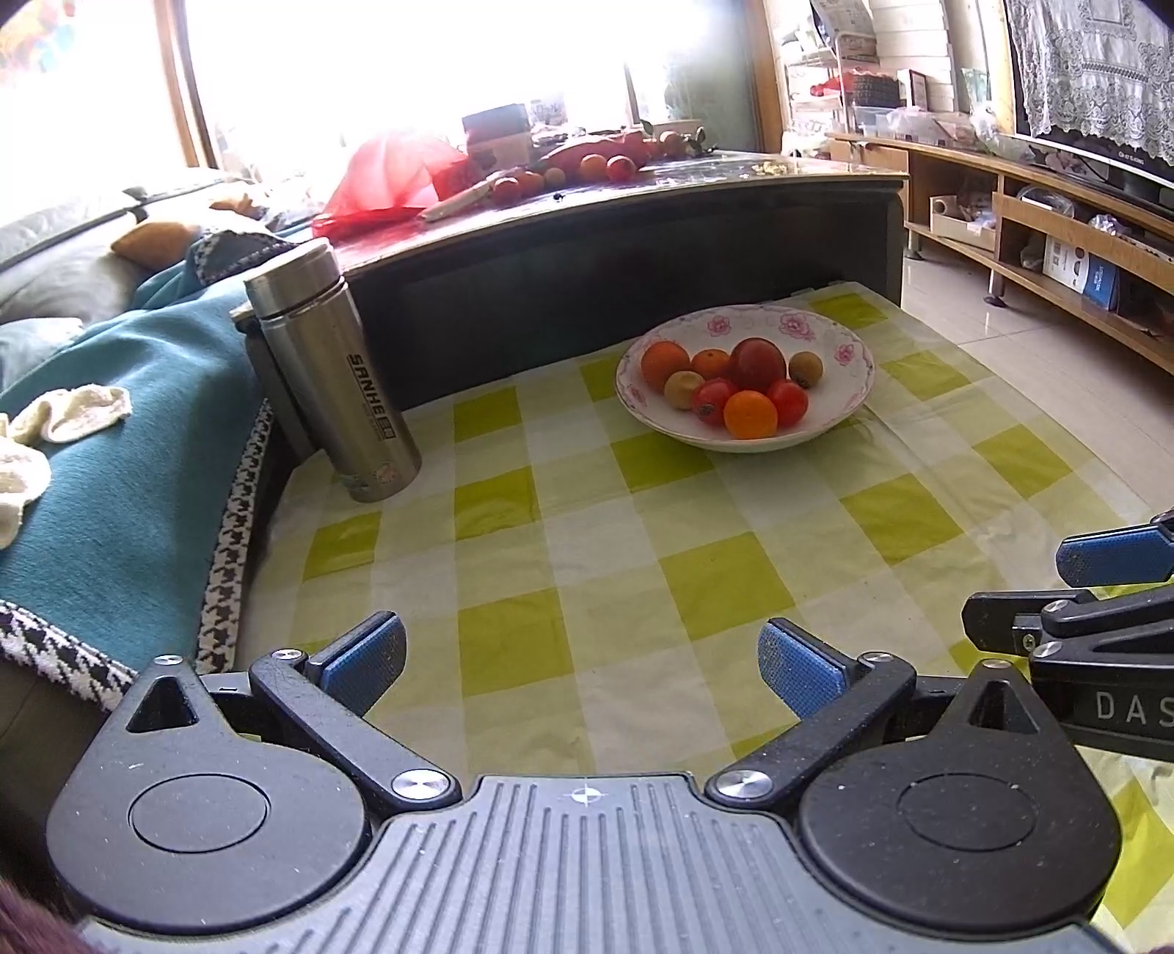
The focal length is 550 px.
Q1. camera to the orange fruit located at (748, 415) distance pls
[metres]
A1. It's roughly 0.317 metres from the lens.

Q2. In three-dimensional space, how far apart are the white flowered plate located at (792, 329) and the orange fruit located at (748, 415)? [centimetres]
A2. ~13.0 centimetres

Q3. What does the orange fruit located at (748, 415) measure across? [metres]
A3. 0.033 metres, roughly.

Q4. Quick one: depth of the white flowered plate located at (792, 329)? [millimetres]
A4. About 394 millimetres from the camera.

